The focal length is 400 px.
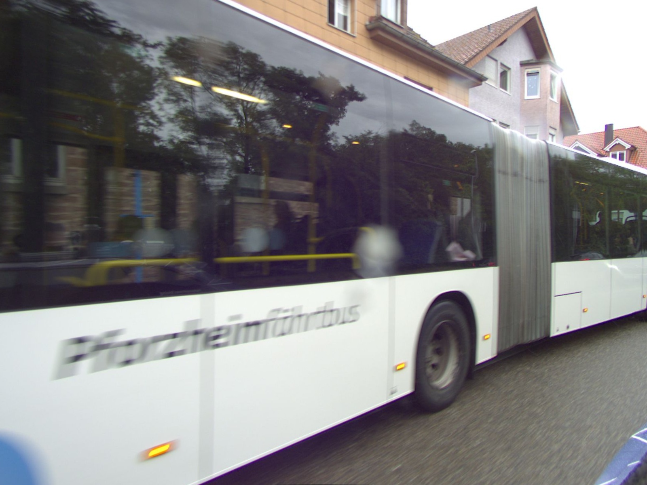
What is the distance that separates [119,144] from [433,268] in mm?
3103

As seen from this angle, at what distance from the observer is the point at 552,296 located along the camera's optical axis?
5.07 meters

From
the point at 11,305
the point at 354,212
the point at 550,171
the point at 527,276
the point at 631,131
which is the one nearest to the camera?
the point at 11,305

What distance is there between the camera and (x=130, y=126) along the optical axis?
365 centimetres

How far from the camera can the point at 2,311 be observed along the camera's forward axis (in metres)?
3.35

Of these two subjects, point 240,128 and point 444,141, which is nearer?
point 240,128

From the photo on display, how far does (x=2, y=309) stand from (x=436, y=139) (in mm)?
3935

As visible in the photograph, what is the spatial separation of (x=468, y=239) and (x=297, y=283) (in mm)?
1937

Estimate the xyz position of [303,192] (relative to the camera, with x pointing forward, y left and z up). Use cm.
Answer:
(550, 27, 67)

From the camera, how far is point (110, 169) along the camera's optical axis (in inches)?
156

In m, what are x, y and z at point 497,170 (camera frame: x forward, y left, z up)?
(4.28, -1.87, 0.74)

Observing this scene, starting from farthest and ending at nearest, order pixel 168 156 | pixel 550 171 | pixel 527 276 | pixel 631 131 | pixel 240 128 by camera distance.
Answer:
pixel 631 131 → pixel 550 171 → pixel 527 276 → pixel 168 156 → pixel 240 128

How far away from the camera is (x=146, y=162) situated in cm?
413

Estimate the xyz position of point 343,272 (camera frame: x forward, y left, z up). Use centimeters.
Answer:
(385, -19, -28)

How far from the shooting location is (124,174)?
338 cm

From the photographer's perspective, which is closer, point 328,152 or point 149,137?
point 149,137

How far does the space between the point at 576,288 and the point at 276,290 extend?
403 centimetres

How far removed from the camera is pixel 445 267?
3.45m

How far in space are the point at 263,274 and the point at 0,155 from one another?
277 centimetres

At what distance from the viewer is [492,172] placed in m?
4.22

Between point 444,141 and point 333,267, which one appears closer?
point 444,141

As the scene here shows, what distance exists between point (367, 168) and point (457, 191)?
2446mm

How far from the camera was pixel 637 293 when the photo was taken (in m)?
6.87
